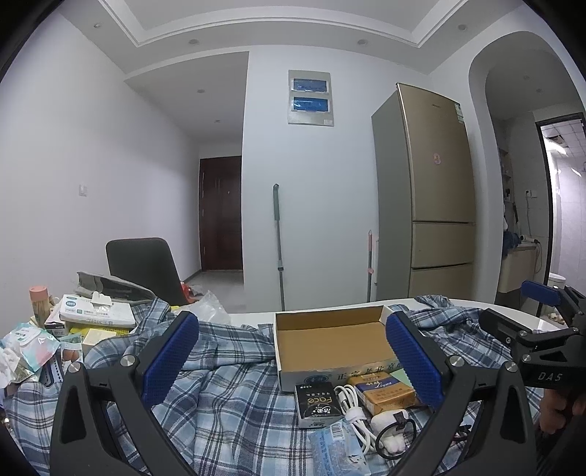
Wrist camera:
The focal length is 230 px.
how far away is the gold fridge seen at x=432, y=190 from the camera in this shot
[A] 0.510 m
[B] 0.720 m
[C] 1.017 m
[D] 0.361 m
C

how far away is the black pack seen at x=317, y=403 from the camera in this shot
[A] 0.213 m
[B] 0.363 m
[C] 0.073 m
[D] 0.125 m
A

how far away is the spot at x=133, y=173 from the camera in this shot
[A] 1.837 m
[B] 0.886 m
A

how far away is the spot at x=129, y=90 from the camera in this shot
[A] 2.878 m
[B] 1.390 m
B

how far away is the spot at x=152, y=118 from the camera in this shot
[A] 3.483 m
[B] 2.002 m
B

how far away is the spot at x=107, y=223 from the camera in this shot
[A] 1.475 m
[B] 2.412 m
A

